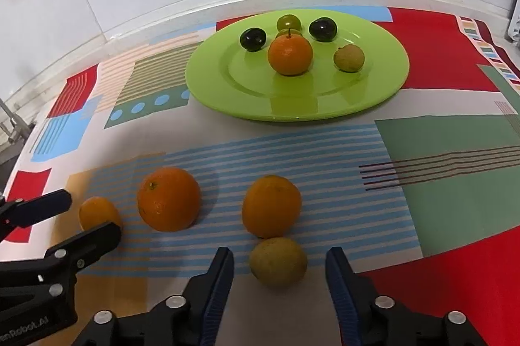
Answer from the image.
<question>Tearing strips off a print of this image starting at its top, which of the small brownish-green fruit at (349,58) or the yellow-green fruit at (279,261) is torn away first? Format: JSON</question>
<answer>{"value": "the small brownish-green fruit"}</answer>
<question>Does the right side of the frame lie nearer to the green plate at (379,82) than the left side does? Format: JSON</question>
<answer>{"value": "yes"}</answer>
<question>Would it be correct to say the medium orange at (272,205) sits farther from the lens than the small brownish-green fruit at (349,58)? Format: JSON</question>
<answer>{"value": "no"}</answer>
